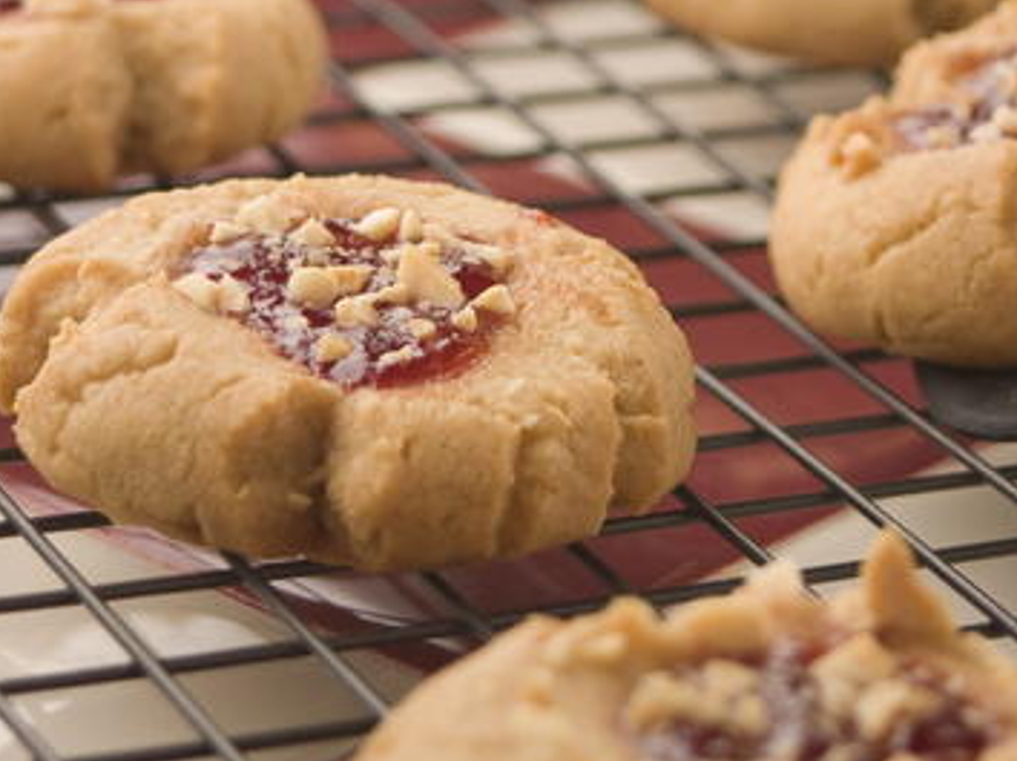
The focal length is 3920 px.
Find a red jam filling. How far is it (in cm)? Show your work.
Position in the image: (800, 736)
Endpoints: (639, 745), (995, 727)
Span in pixels = sqrt((995 - 639)^2 + (745 - 727)^2) = 356 px
True span: about 2.4 cm
Depth = focal length * true span / span in pixels = 3920 * 2.4 / 356 = 26.4 cm
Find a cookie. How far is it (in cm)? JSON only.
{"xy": [346, 371], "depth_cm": 30.2}
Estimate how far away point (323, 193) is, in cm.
32.9
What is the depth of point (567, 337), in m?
0.310
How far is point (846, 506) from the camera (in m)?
0.323
